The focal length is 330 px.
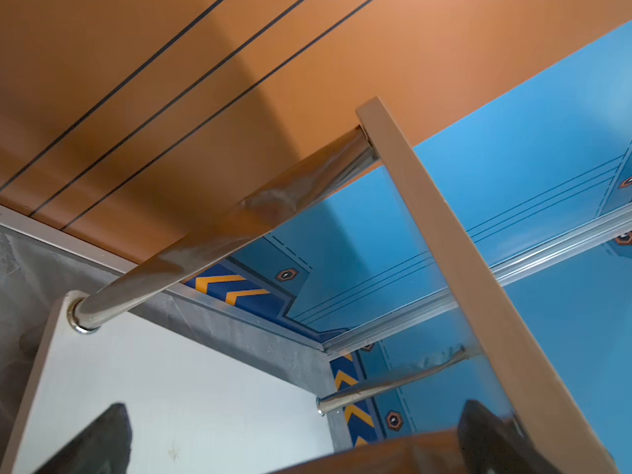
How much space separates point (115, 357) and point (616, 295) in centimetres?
100.9

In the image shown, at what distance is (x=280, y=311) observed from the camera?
743mm

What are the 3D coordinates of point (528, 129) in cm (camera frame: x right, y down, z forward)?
(30.9, -14.9, 50.8)

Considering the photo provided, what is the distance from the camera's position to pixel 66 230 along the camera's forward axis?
38.1 centimetres

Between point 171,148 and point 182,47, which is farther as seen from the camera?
point 171,148

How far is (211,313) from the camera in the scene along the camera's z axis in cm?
54.3

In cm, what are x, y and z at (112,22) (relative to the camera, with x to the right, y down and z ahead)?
(-15.6, -15.4, 24.2)

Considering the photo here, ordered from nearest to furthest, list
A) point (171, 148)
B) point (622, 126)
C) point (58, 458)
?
point (58, 458) → point (171, 148) → point (622, 126)

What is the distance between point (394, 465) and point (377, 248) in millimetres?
546

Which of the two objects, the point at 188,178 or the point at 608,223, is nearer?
the point at 188,178

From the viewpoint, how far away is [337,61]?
0.328 metres

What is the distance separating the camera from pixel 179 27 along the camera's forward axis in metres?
0.260

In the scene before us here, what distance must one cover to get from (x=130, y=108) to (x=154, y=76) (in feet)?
0.129

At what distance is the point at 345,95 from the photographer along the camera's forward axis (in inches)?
14.28

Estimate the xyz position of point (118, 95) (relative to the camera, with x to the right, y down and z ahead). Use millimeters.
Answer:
(-177, -119, 283)

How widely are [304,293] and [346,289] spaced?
0.105 metres

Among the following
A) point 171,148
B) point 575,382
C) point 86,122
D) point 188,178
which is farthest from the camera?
point 575,382

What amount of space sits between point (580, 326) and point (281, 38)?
897 mm

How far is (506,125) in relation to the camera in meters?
0.485

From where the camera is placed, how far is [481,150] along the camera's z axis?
0.512 m

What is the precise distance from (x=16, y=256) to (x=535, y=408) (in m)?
0.406

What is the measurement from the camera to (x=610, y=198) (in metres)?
0.781

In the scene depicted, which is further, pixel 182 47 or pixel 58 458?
pixel 182 47
